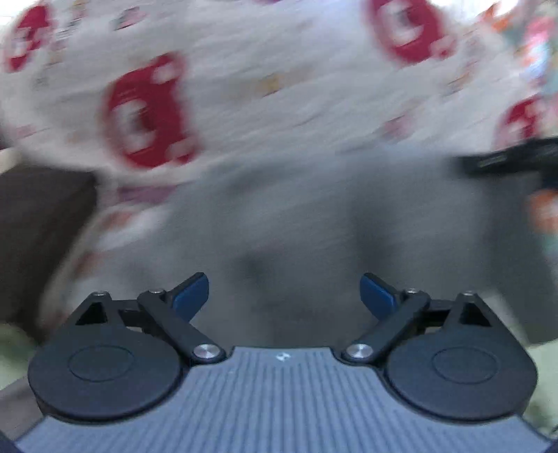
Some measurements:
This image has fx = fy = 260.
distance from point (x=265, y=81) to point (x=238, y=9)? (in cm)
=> 16.9 cm
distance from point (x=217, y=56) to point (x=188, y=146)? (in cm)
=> 19.3 cm
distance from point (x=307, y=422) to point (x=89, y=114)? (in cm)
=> 63.4 cm
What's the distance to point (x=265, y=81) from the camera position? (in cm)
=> 45.1 cm
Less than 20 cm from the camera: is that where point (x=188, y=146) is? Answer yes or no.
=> No
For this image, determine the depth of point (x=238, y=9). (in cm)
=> 38.0 cm
